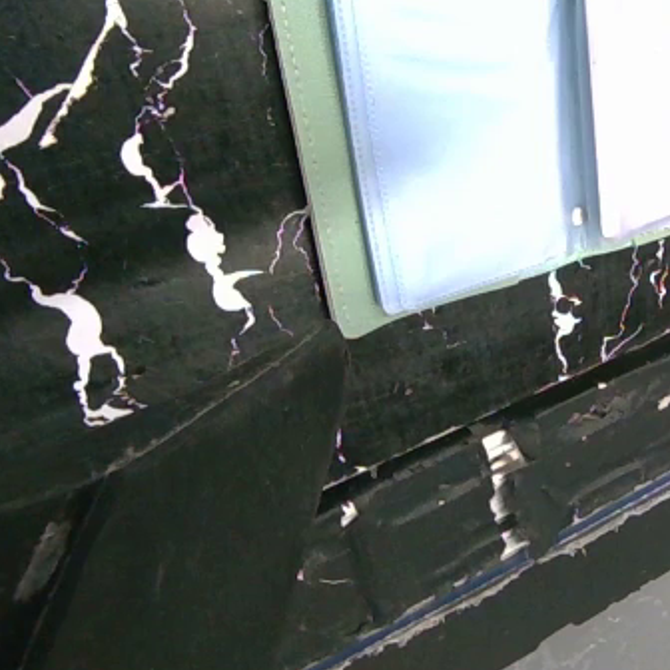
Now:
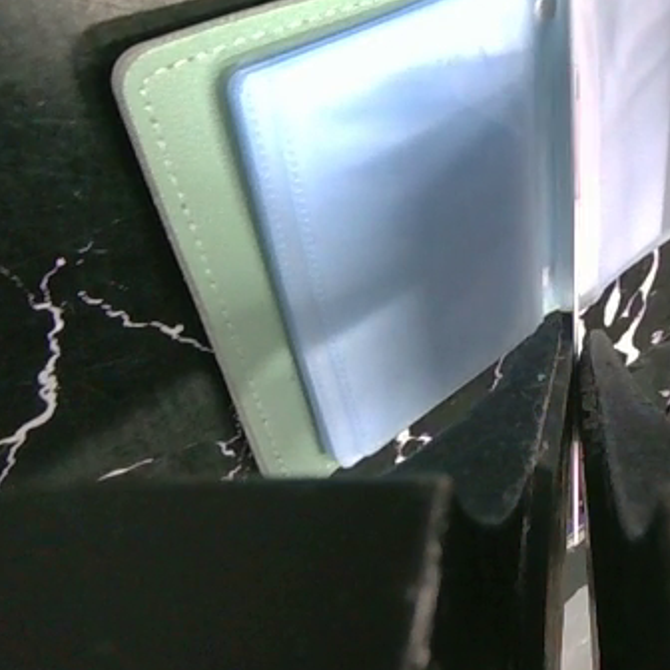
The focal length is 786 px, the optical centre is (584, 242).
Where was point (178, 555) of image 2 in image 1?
on the gripper
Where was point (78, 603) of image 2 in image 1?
on the gripper
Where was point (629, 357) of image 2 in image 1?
out of view
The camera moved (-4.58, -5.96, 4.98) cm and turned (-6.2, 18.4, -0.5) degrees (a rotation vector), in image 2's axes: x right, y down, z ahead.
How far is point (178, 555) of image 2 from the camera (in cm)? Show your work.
Match in image 1: it moves with the camera, so can't triangulate
Estimated depth ≈ 3.2 cm
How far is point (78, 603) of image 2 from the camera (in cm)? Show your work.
Match in image 1: it moves with the camera, so can't triangulate
Estimated depth ≈ 3.1 cm
